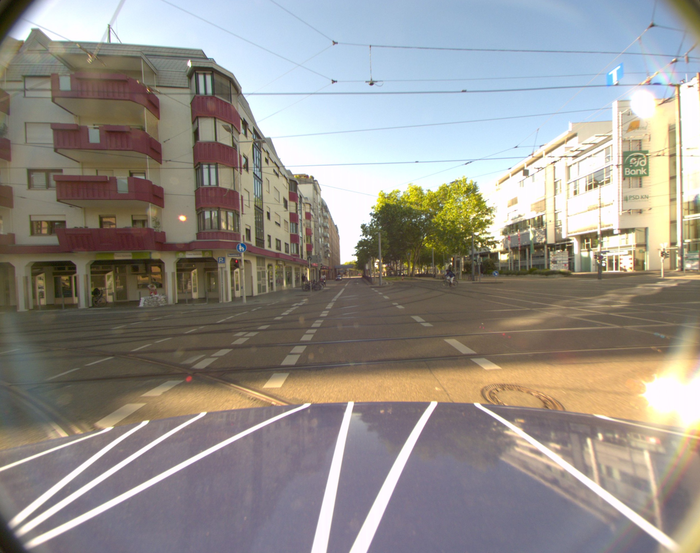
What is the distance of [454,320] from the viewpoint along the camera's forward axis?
7863 mm

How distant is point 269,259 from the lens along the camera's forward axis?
24.1 meters

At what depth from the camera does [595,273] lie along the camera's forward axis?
3381cm

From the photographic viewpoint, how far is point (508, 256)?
64.6m

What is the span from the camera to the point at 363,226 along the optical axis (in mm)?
36247

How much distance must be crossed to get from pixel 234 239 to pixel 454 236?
102 feet

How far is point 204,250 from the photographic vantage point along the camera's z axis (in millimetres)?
15072

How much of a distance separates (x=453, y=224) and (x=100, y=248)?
36844 millimetres

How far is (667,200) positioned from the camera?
35.6 metres

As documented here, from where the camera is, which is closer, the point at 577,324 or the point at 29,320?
the point at 577,324

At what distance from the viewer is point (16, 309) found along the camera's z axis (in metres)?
16.8

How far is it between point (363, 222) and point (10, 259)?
32.8 m

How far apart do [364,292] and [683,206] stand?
46387mm

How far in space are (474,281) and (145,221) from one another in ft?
102

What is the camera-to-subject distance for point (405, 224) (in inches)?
2004

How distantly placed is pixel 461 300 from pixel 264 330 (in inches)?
382

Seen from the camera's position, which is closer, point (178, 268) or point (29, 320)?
point (29, 320)

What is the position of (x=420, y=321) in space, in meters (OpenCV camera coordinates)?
(2.21, 1.35, 7.82)

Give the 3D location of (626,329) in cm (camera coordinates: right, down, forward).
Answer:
(687, 125, 614)

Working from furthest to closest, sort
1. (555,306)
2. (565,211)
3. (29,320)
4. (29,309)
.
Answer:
(565,211), (29,309), (29,320), (555,306)

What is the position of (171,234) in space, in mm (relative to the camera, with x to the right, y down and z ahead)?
(-11338, -2825, 15537)

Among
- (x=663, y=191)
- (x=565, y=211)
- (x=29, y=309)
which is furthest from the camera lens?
(x=565, y=211)

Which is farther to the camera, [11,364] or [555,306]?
[555,306]
